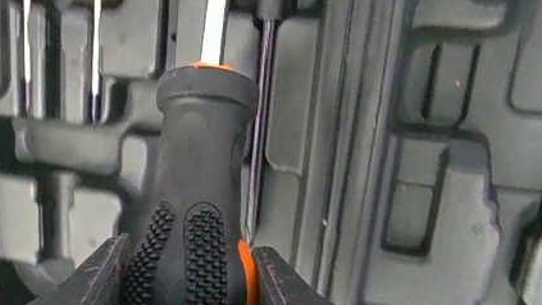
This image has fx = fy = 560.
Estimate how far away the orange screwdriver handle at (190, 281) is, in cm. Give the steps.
True size ≈ 3.0 cm
Edges: (122, 281), (256, 281)
Size in pixels = 256 - 122 = 134 px
Distance from the camera = focal length · true size / size in pixels = 560 · 3.0 / 134 = 12.5 cm
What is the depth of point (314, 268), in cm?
19.3
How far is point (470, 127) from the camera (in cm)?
18.6
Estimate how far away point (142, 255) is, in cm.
12.2
